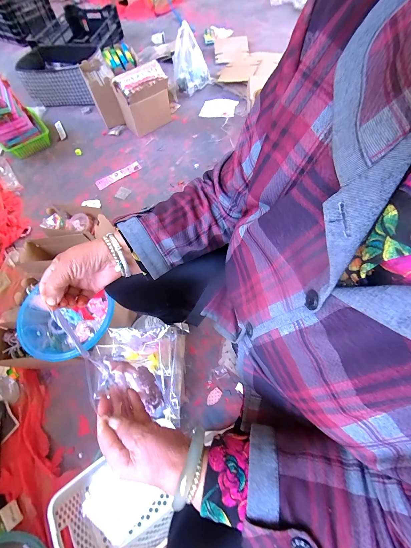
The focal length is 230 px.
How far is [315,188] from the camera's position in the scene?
0.575ft

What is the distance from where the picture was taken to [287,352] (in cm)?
22.4

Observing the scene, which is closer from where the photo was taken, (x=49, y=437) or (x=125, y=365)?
(x=125, y=365)

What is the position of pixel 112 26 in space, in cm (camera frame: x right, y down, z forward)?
(-70.6, -187.5, 175.3)

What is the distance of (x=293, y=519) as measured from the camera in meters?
0.216

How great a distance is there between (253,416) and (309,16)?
45.0 centimetres

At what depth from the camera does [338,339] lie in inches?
7.37

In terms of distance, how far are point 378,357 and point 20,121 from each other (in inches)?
65.77

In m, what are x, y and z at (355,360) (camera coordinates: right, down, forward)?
(0.113, 0.065, 0.174)

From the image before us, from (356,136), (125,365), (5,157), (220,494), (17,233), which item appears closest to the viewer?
(356,136)

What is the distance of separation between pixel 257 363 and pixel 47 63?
225.4cm

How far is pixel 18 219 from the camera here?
1.072 metres

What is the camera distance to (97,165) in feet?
3.967

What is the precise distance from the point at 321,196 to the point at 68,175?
138.2 centimetres

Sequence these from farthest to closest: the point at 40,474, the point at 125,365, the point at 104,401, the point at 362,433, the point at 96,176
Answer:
the point at 96,176 → the point at 40,474 → the point at 125,365 → the point at 104,401 → the point at 362,433

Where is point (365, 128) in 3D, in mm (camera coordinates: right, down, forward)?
(91, -82, 131)

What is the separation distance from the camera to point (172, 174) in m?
1.169

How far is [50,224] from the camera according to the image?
2.684 feet

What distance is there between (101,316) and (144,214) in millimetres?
371

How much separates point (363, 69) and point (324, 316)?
17.1cm

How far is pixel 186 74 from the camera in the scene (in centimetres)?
143.7

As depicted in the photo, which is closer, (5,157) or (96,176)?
(96,176)

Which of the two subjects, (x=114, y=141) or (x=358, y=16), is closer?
(x=358, y=16)
